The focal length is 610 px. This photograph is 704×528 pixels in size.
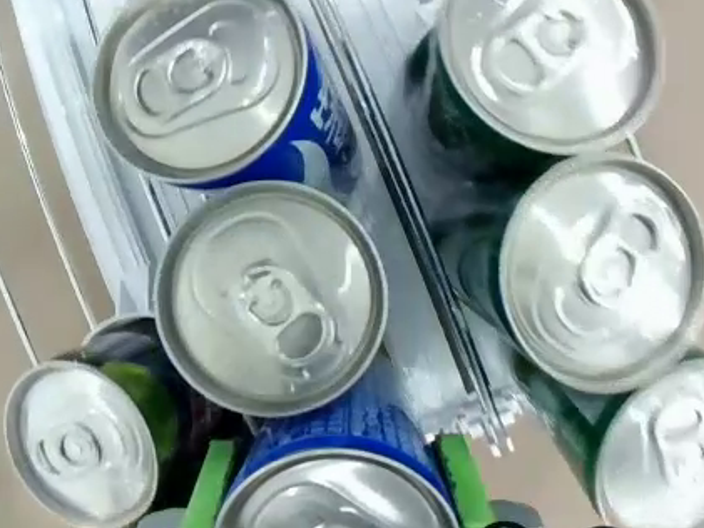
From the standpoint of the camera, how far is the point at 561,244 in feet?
0.410

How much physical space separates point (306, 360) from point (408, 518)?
0.041 meters

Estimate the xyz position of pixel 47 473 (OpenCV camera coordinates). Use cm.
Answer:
(-9.1, 6.3, 15.8)

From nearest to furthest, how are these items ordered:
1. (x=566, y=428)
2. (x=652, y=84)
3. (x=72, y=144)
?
(x=652, y=84), (x=566, y=428), (x=72, y=144)

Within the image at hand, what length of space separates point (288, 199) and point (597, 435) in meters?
0.090

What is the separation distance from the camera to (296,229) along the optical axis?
0.128 meters

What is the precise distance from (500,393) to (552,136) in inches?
6.69

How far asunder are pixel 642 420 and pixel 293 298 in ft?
0.284

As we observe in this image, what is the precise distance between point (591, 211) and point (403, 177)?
142mm

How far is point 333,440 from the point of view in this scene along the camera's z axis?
111 millimetres

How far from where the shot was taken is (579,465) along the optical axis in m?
0.142

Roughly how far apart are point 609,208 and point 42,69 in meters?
0.268

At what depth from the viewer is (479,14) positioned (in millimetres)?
123

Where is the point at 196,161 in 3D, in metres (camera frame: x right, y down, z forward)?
(-0.034, -0.022, 0.126)

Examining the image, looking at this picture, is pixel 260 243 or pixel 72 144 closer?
pixel 260 243

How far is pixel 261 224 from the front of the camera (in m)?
0.128

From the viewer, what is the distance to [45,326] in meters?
0.284

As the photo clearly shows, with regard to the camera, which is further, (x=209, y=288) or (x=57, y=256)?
(x=57, y=256)

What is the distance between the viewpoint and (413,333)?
26.7cm

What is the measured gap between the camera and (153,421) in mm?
154

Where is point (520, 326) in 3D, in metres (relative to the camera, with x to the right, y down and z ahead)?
(0.037, 0.014, 0.128)

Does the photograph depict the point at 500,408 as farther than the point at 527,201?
Yes

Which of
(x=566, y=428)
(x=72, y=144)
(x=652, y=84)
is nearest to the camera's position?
(x=652, y=84)
